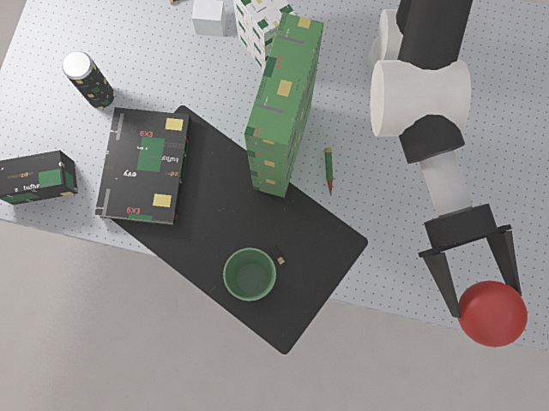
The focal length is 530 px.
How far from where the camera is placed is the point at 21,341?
1595 mm

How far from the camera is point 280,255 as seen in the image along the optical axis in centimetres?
96.0

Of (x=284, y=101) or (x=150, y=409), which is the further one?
(x=150, y=409)

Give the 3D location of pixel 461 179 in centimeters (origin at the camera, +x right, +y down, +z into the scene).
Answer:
(21.4, -3.0, 60.9)

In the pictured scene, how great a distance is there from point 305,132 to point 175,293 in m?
0.81

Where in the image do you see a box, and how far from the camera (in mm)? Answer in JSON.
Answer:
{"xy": [37, 177], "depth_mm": 932}

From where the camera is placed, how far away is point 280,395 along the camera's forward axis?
1.56 meters

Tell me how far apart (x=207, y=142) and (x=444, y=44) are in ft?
1.75

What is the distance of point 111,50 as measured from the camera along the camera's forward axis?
1.06 m

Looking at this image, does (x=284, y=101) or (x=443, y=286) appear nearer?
(x=443, y=286)

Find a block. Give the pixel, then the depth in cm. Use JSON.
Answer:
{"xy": [208, 17], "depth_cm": 101.0}

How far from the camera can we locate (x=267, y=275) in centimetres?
95.4

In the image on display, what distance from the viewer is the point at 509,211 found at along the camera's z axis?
0.98 meters

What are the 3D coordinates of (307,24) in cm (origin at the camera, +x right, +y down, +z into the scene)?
(4.6, -25.1, 73.8)

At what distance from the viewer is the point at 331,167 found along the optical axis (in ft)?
3.26

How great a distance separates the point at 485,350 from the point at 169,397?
3.097 feet

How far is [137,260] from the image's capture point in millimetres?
1645

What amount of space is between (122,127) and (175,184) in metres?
0.15

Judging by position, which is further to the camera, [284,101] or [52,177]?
[52,177]
